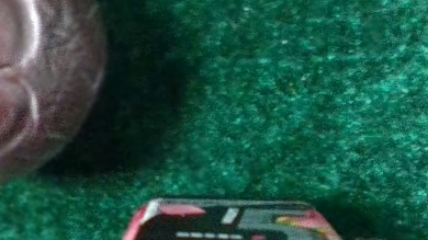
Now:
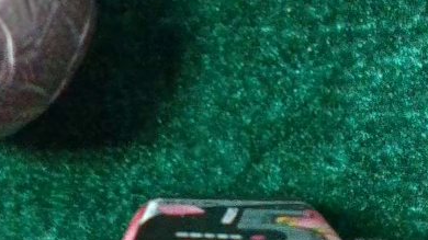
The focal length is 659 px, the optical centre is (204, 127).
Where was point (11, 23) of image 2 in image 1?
[35, 84]
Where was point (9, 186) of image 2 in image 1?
[29, 210]
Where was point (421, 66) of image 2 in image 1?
[407, 91]
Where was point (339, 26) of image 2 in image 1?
[330, 57]
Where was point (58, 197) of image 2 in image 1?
[75, 219]
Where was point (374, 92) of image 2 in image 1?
[363, 116]
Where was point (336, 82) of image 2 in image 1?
[328, 108]
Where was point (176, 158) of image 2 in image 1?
[181, 180]
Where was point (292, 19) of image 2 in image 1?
[287, 51]
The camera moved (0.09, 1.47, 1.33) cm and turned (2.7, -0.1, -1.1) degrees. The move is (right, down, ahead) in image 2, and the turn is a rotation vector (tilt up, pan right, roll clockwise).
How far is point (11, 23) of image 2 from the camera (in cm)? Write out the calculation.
In image 1: (35, 84)
Lens distortion: small
Corrected for the turn = (35, 84) rotated by (-2.7, 0.1, 1.1) degrees = (37, 112)
Shift in y = 112 - 23 = 89 px
Pixels from centre = 112 - 127 = -15 px
Depth = (focal length * move down - pixels from centre * move ahead) / shift = (659 * 1.47 - (-15) * 1.33) / 89 = (968.73 - (-19.95)) / 89 = 988.68 / 89 = 11.1 cm
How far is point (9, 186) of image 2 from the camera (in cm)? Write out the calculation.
In image 1: (29, 210)
Lens distortion: small
Corrected for the turn = (29, 210) rotated by (-2.7, 0.1, 1.1) degrees = (27, 238)
Shift in y = 238 - 186 = 52 px
Pixels from centre = 238 - 127 = 111 px
Depth = (focal length * move down - pixels from centre * move ahead) / shift = (659 * 1.47 - 111 * 1.33) / 52 = (968.73 - 147.63) / 52 = 821.1 / 52 = 15.8 cm
